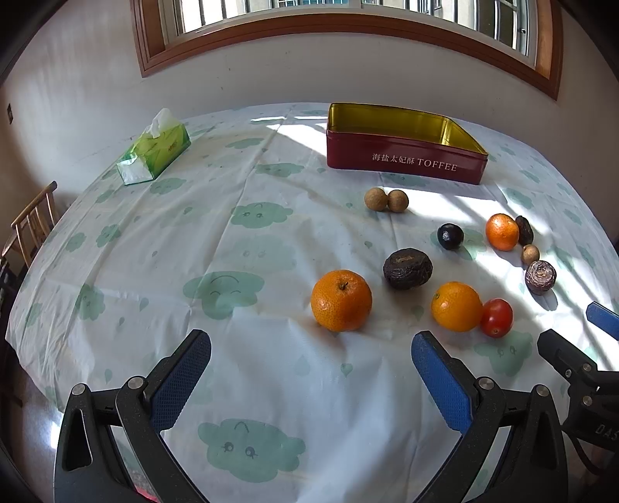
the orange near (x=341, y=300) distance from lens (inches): 5.6
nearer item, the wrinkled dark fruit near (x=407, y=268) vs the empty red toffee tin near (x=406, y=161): wrinkled dark fruit
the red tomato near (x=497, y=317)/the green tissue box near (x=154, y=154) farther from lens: green tissue box
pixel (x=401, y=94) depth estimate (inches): 21.9
